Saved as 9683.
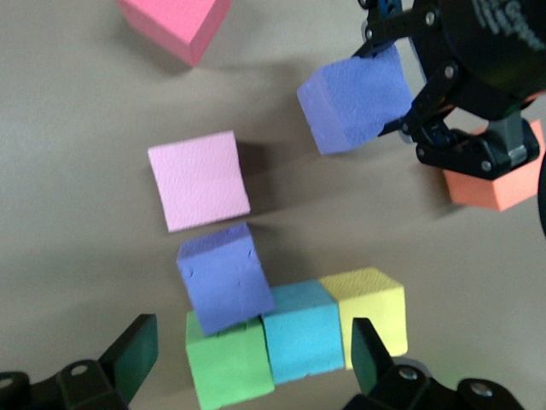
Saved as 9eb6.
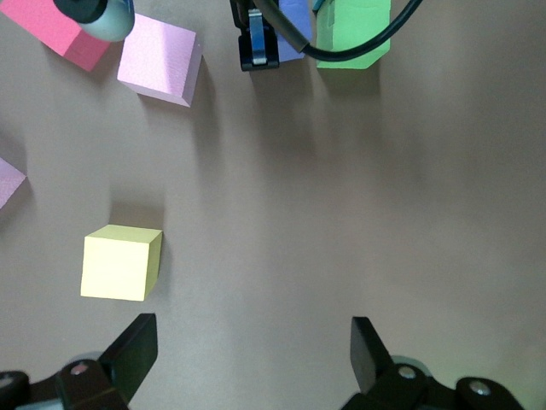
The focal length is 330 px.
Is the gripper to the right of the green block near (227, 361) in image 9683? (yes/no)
Yes.

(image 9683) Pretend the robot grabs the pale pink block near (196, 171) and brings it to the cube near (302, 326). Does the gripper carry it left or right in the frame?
Right.

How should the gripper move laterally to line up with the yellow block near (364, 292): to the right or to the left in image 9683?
Right.

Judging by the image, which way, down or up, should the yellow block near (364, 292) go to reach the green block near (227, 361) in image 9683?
Down.

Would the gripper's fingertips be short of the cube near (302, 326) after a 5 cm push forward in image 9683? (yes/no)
Yes.

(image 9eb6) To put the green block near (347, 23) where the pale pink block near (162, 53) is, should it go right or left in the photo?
Left.

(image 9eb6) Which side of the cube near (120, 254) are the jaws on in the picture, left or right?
Right.

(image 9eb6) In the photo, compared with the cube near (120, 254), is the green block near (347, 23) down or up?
Up.

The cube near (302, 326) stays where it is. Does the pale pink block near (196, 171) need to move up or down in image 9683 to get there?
Down.

